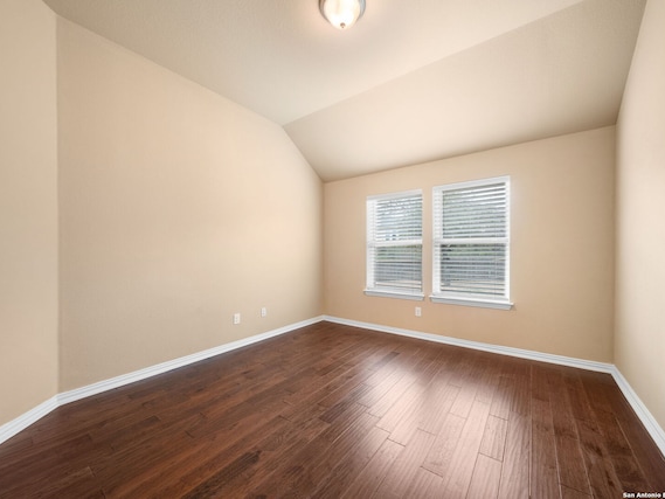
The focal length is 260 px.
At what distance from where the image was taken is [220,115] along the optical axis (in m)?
3.06

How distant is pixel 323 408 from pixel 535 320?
2.43 m

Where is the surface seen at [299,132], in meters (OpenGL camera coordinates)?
(-0.44, 1.68, -3.71)

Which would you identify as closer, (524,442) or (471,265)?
(524,442)

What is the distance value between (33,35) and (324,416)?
3378mm

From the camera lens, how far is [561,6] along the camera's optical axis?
5.51 ft

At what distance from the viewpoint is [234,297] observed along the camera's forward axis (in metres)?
3.21

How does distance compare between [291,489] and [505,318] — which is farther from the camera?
[505,318]

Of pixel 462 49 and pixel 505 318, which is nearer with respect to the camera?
pixel 462 49

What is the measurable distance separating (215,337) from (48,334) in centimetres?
130

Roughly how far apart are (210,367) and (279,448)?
1484 millimetres

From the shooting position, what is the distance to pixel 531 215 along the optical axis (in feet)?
8.72

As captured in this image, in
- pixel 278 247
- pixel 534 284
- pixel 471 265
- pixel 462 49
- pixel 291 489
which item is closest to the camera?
pixel 291 489

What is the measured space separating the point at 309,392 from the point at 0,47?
316 centimetres

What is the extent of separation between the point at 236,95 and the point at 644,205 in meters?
3.85

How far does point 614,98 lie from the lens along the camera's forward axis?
2.08 m

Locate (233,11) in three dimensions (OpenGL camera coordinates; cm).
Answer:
(-72, 178, -196)

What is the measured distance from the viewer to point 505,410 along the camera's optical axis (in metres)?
1.80

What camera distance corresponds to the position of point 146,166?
2545mm

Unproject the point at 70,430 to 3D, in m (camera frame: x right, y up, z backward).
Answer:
(-1.70, -1.19, -1.81)

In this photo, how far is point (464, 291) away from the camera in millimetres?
3170

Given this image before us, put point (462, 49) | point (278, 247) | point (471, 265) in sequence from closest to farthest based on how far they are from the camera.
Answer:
point (462, 49) < point (471, 265) < point (278, 247)

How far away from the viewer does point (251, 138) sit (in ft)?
11.0
